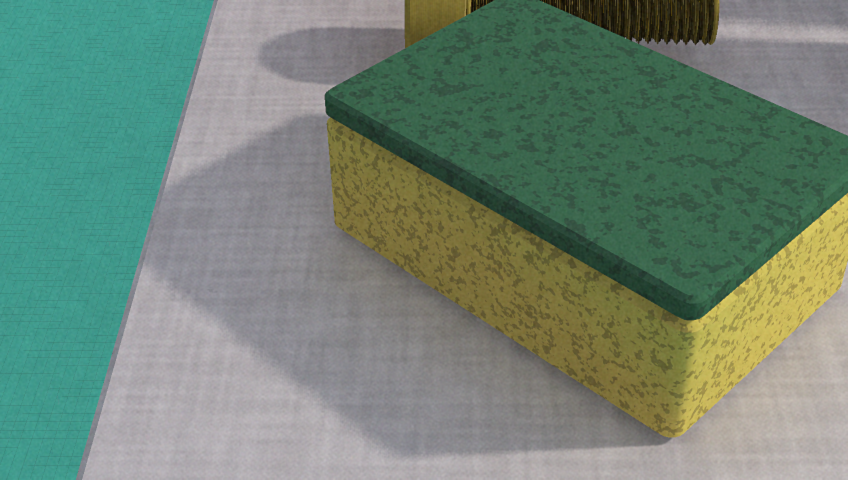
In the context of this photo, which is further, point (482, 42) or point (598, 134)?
point (482, 42)

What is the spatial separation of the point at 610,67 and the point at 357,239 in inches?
2.72

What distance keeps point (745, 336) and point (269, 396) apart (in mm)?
95

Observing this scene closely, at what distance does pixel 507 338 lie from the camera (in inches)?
10.44

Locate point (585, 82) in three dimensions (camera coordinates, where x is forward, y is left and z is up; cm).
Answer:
(27.1, -3.5, 3.4)

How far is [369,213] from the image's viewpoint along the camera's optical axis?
0.279 meters

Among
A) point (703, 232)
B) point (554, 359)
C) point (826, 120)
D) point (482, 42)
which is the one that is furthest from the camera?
point (826, 120)

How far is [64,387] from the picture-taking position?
1397mm

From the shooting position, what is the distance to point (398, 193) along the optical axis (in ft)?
0.875

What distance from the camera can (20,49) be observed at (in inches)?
77.16

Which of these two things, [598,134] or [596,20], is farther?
[596,20]

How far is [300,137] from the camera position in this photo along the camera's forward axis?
32.4 centimetres

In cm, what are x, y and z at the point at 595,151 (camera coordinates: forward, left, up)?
(25.2, -3.4, 1.8)

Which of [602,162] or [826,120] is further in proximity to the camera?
[826,120]

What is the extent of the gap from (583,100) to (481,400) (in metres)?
0.067

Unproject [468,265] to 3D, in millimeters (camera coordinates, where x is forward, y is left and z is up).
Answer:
(261, -9, -5)

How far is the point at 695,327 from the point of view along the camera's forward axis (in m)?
0.223

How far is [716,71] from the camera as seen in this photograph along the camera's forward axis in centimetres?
34.4

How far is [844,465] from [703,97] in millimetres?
81

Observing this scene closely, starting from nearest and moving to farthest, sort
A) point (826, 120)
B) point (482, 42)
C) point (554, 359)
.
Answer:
point (554, 359) < point (482, 42) < point (826, 120)

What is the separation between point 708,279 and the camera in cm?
22.2

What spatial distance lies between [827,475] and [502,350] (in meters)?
0.069
